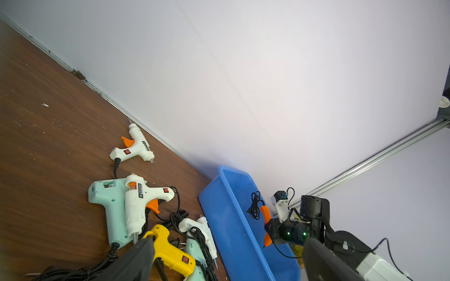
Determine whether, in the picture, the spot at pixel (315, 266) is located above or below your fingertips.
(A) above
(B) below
(B) below
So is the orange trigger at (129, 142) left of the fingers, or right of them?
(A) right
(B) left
(B) left
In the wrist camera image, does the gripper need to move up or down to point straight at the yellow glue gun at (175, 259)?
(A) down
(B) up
(A) down
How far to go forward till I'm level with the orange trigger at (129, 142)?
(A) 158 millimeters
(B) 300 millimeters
(B) 300 millimeters
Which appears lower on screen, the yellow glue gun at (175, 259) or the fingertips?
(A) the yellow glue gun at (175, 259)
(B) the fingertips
(A) the yellow glue gun at (175, 259)
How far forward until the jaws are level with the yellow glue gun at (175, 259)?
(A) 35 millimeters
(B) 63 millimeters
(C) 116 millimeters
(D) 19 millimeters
(C) 116 millimeters
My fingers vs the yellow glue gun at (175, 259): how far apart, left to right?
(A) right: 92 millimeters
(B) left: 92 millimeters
(B) left: 92 millimeters
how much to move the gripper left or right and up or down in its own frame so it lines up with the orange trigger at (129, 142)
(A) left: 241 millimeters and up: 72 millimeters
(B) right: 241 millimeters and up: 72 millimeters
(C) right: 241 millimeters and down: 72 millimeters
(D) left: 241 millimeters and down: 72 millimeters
(D) left: 241 millimeters and down: 72 millimeters
